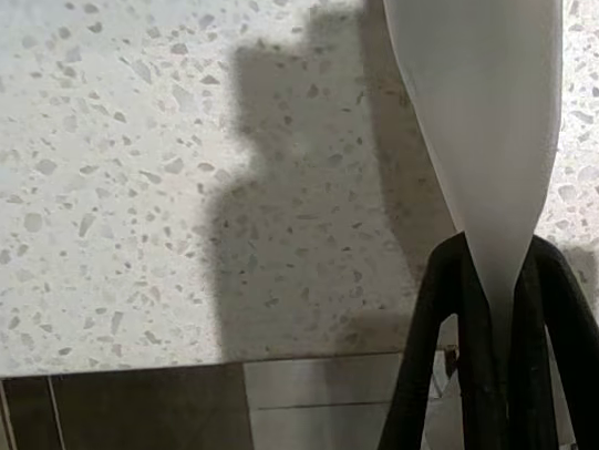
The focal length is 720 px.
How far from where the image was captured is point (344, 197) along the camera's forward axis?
222mm

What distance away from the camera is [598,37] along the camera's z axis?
0.202m

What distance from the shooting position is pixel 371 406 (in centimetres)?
118.4

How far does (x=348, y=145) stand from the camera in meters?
0.220

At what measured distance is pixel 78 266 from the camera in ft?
0.786

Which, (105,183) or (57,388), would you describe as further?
(57,388)

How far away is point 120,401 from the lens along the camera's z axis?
75.2 centimetres

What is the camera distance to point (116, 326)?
24.1 centimetres

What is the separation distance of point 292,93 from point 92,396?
549 millimetres

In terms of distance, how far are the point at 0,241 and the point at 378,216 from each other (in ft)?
0.384

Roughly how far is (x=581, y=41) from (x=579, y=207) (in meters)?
0.049

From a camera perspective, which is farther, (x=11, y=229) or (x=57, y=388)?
(x=57, y=388)

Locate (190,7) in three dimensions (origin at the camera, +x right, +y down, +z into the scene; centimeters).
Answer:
(-2.9, -6.2, 22.1)

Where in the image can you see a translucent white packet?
(468, 49)

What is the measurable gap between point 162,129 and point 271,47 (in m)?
0.041

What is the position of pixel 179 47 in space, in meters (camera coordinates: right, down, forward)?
(-0.033, -0.051, 0.223)

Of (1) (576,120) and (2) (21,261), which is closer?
(1) (576,120)

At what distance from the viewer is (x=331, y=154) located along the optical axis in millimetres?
221
